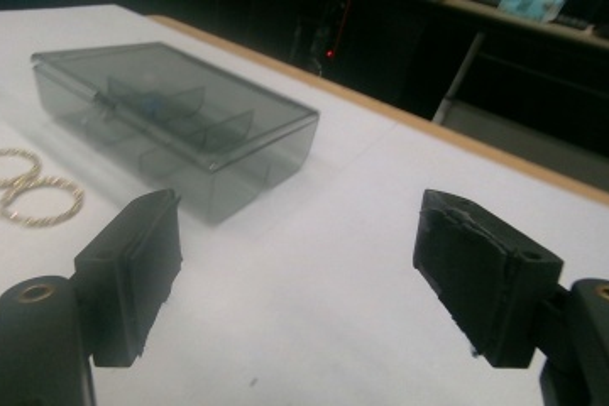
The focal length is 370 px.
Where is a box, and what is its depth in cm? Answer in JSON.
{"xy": [225, 131], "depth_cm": 30.3}
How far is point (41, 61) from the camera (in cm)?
26.9
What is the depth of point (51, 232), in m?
0.205
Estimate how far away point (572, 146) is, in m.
1.378
